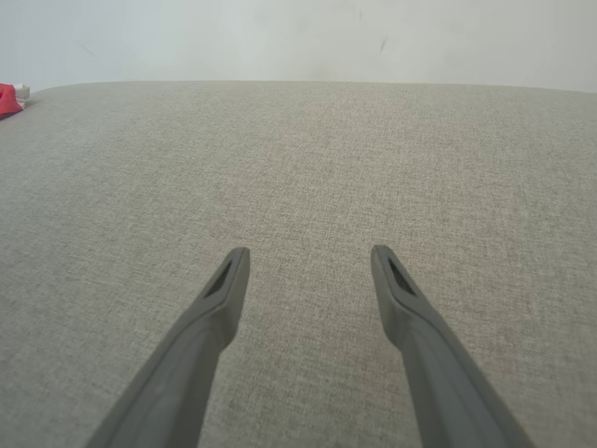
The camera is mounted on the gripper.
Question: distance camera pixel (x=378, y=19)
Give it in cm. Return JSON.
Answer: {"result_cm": 43.0}

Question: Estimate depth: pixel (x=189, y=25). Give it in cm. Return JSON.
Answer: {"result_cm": 53.3}

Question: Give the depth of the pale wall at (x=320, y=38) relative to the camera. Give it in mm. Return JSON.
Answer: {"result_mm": 472}

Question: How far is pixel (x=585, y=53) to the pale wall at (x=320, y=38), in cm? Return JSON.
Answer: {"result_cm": 35.6}

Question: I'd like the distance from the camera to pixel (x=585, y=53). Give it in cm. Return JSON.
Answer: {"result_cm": 36.1}

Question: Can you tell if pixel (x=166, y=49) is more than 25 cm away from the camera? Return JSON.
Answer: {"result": true}

